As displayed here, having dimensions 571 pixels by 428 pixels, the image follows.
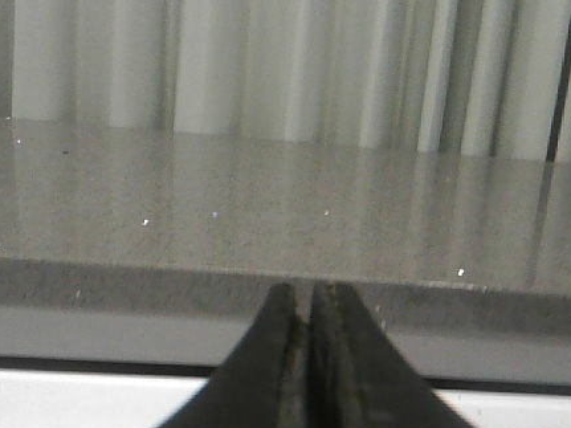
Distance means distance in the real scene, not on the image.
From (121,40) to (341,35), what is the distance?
0.368 m

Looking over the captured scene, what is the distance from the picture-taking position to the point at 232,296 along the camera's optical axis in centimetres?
54.2

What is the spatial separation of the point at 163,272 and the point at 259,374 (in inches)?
17.96

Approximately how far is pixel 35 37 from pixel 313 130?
0.477m

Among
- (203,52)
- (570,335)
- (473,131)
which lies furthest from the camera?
(473,131)

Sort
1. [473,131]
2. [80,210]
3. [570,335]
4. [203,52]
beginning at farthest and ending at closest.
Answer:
[473,131] > [203,52] > [80,210] > [570,335]

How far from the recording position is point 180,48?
1.074 meters

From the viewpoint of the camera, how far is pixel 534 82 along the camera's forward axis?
1.124 m

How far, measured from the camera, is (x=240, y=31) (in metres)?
1.100

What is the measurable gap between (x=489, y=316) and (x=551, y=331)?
0.187ft

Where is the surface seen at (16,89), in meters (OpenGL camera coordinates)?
(-0.443, 0.206, -1.092)

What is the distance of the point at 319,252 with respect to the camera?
0.593m

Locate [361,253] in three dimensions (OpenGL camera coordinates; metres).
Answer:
(0.070, -0.037, -0.597)

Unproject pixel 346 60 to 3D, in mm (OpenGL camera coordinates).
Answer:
(107, 271, -1129)

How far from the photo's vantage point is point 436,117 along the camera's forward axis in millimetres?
1128

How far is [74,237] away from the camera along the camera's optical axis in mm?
584

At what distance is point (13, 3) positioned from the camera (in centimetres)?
106.6

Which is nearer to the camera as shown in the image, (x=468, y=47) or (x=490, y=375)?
(x=490, y=375)

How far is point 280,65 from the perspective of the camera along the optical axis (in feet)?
3.672

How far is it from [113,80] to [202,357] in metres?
0.642

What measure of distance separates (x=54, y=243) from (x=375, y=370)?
20.48 inches

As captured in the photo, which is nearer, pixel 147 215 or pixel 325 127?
pixel 147 215

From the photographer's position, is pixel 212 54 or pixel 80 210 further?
pixel 212 54
